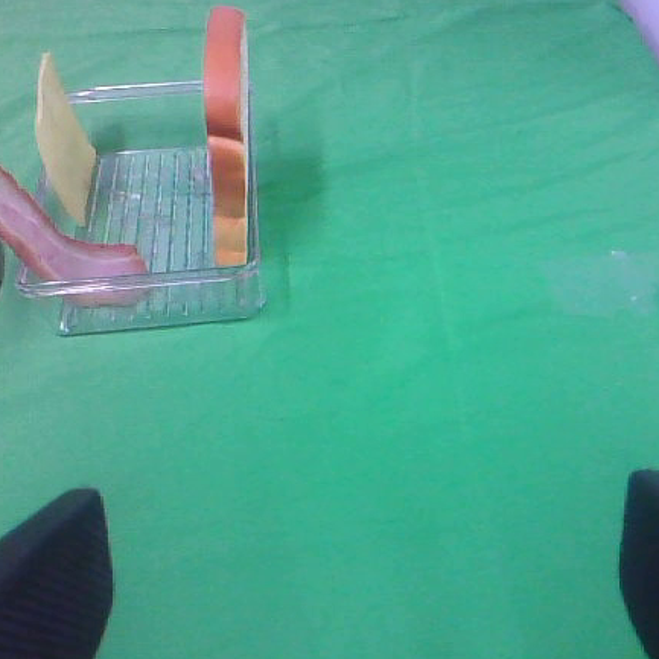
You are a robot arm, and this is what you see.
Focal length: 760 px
Query: How far is the pink meat strip seen at column 9, row 210 from my fingertips? Tell me briefly.
Result: About 36.6 cm straight-line.
